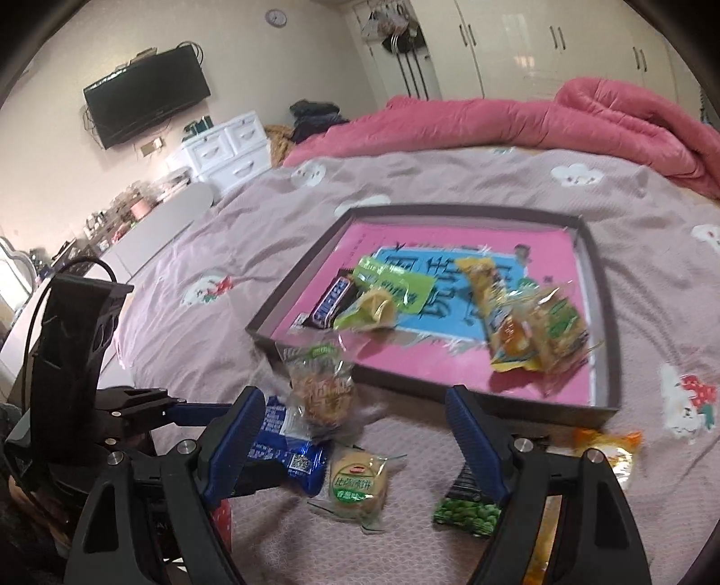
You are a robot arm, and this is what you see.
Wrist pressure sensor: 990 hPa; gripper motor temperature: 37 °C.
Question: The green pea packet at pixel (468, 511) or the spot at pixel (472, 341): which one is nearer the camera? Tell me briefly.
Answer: The green pea packet at pixel (468, 511), I think.

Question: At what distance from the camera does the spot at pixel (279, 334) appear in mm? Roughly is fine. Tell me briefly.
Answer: Somewhere near 266 mm.

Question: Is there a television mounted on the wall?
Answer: Yes, a television is mounted on the wall.

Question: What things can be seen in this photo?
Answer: There are wrapped snacks, a shallow box with a pink base, a bed with a pink quilt, a television, white drawers, a wall clock, cupboards and black gripper parts.

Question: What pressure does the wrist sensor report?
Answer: The wrist sensor reports a pressure of 990 hPa.

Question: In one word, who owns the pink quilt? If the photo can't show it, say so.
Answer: Unknown

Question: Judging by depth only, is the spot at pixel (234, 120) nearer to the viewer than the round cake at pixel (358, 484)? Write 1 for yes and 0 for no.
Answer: 0

